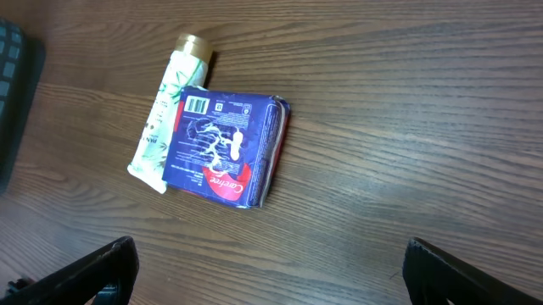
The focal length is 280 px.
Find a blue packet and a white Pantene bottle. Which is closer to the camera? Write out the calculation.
Blue packet: pixel (231, 124), depth ≈ 29.4 cm
White Pantene bottle: pixel (185, 72), depth ≈ 34.8 cm
Comparison: 29.4 < 34.8
Closer: blue packet
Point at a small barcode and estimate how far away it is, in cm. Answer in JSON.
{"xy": [197, 102], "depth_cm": 31.4}
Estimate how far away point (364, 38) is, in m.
0.309
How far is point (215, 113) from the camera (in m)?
0.303
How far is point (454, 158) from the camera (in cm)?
26.2
